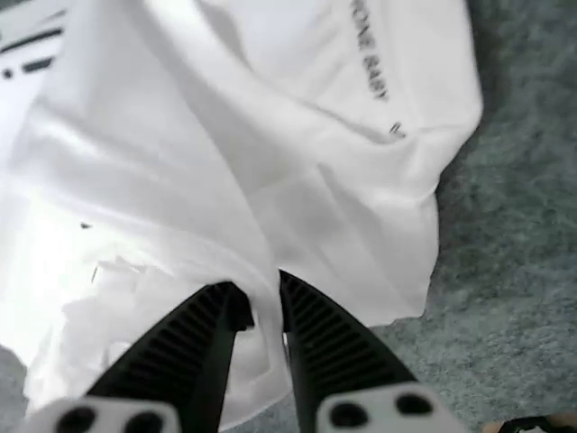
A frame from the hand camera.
depth at pixel (489, 151):
14.0cm
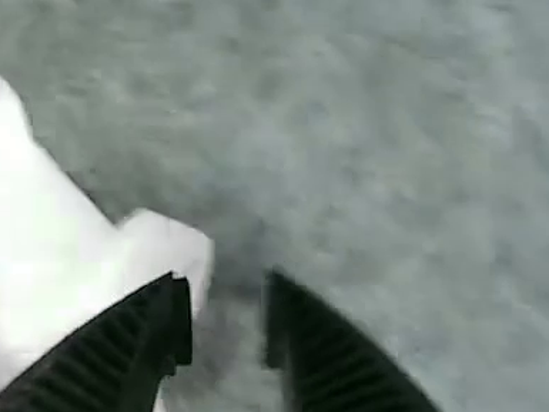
depth at pixel (67, 312):
14.3cm
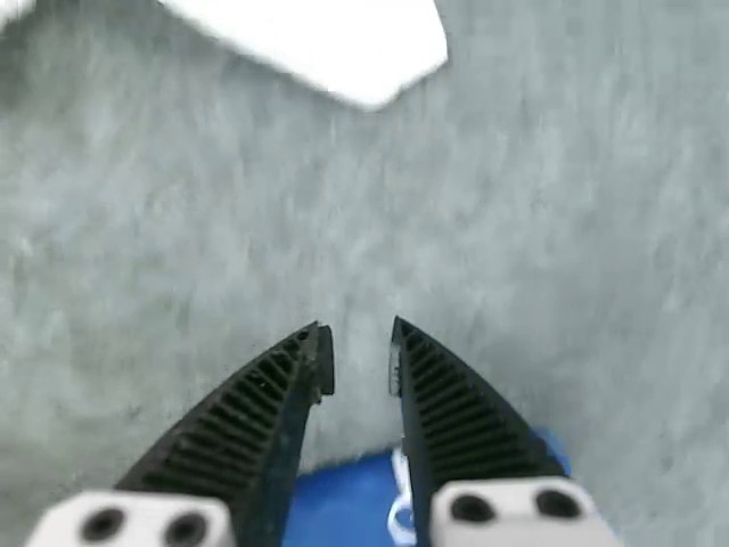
depth at the blue shirt located at (343, 500):
20.8cm
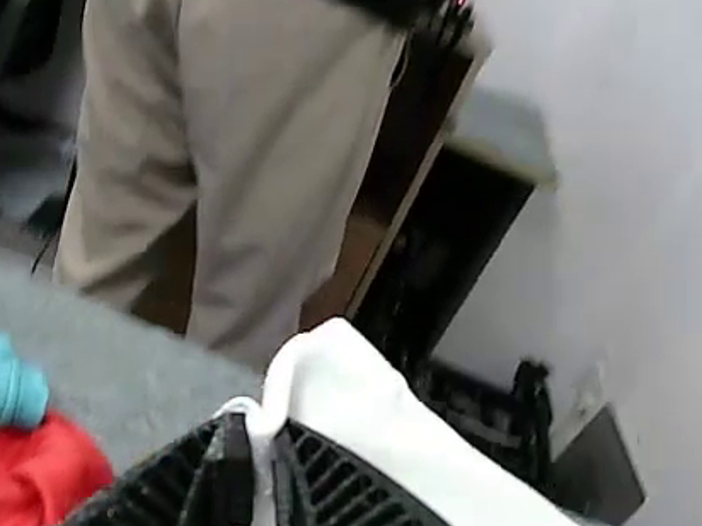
depth at pixel (270, 82):
72.3cm
